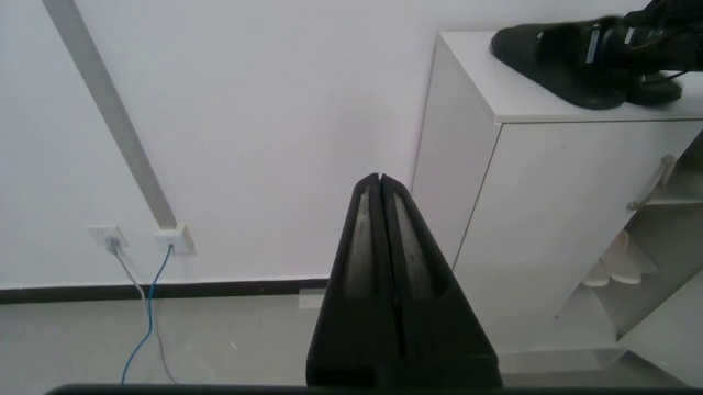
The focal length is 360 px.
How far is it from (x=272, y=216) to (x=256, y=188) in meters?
0.094

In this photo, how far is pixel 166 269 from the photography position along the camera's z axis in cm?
96.9

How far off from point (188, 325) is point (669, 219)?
3.816ft

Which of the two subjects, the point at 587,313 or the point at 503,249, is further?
the point at 587,313

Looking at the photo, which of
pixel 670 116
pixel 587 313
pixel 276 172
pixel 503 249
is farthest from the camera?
pixel 587 313

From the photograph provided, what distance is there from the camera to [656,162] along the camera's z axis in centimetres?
43.6

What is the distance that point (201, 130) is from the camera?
67.9 cm

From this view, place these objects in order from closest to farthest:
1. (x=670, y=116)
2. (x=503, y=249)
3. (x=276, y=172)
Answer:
(x=670, y=116) < (x=503, y=249) < (x=276, y=172)

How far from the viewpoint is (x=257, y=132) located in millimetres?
690

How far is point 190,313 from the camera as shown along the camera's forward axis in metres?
1.026

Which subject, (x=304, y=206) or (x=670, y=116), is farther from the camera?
(x=304, y=206)

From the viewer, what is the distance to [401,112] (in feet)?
2.229

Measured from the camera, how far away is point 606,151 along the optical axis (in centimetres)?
41.5

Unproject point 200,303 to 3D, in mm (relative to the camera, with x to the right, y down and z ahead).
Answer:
(-433, 291, 1047)

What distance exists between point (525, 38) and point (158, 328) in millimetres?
1080

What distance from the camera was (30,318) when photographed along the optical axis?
1009mm

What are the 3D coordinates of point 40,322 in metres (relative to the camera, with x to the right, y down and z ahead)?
(-0.861, 0.332, 1.003)

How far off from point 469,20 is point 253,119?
0.406 m

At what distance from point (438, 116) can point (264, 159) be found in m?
0.356

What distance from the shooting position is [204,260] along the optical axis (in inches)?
37.53

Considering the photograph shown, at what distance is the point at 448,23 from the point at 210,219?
64.4 cm

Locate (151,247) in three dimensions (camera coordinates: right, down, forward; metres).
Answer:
(-0.496, 0.111, 0.900)

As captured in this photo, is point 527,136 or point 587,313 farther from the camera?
point 587,313
